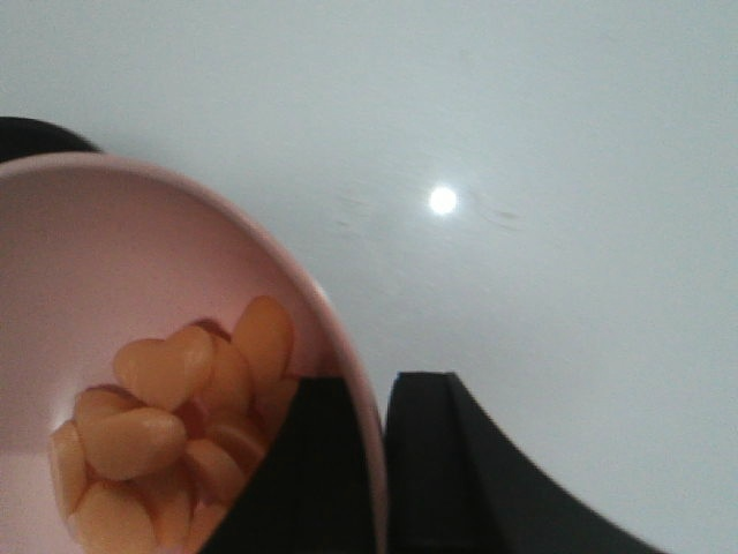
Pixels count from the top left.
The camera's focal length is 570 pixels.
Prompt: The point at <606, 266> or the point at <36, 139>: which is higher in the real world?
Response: The point at <36, 139>

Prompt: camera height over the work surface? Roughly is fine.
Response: Approx. 28 centimeters

